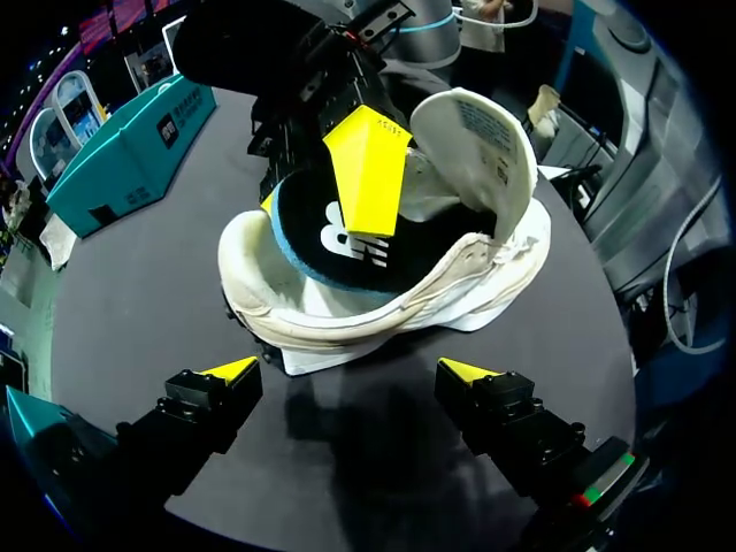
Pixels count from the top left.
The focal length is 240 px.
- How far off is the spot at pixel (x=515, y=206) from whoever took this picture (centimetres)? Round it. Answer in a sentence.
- The camera sees the spot at pixel (x=515, y=206) at a depth of 9 cm.
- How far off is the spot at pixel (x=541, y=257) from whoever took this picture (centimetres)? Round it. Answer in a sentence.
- The camera sees the spot at pixel (x=541, y=257) at a depth of 16 cm.
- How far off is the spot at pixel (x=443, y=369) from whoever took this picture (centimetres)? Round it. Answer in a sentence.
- The camera sees the spot at pixel (x=443, y=369) at a depth of 10 cm.
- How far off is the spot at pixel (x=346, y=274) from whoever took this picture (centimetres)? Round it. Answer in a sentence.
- The camera sees the spot at pixel (x=346, y=274) at a depth of 10 cm.
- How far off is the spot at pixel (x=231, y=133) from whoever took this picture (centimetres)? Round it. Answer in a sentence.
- The camera sees the spot at pixel (x=231, y=133) at a depth of 34 cm.
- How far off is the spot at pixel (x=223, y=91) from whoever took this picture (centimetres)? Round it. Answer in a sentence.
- The camera sees the spot at pixel (x=223, y=91) at a depth of 50 cm.
